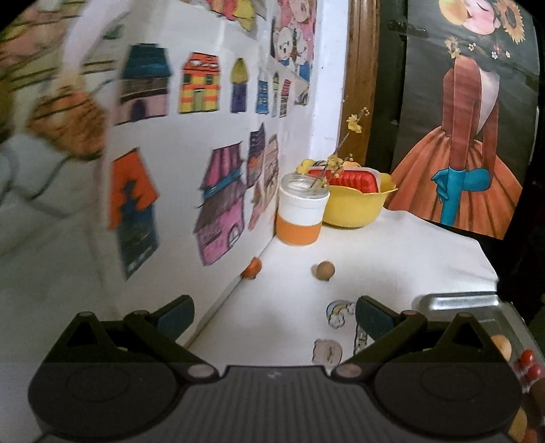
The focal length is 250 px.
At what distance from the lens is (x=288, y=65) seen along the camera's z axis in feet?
1.065

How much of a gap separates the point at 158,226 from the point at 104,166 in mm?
63

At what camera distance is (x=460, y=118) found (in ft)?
1.975

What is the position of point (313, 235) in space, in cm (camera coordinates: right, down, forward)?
(6.5, -0.3, 42.5)

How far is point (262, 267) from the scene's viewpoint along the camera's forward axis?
14.41 inches

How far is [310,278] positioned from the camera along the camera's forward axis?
355 millimetres

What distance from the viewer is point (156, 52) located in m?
0.109

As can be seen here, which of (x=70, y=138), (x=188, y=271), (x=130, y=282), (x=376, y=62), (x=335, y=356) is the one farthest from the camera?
(x=376, y=62)

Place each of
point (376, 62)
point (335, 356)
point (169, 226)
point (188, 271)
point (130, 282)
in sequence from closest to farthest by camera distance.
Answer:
point (130, 282) < point (169, 226) < point (188, 271) < point (335, 356) < point (376, 62)

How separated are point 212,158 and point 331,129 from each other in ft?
1.578

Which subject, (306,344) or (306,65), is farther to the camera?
(306,65)

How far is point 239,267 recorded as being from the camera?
11.41 inches

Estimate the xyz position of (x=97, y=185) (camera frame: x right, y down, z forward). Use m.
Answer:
(-0.094, -0.028, 0.108)

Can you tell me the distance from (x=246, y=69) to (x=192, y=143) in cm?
9.9

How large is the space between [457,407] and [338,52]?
670 millimetres

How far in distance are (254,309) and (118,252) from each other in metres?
0.191

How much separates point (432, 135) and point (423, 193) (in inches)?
8.20

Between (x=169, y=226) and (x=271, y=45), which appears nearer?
(x=169, y=226)

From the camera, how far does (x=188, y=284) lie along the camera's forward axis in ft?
0.679

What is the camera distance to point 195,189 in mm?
189

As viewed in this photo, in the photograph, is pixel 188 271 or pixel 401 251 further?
pixel 401 251

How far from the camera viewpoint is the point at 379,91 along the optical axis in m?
0.660

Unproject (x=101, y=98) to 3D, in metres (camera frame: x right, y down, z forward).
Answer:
(-0.088, -0.070, 0.091)
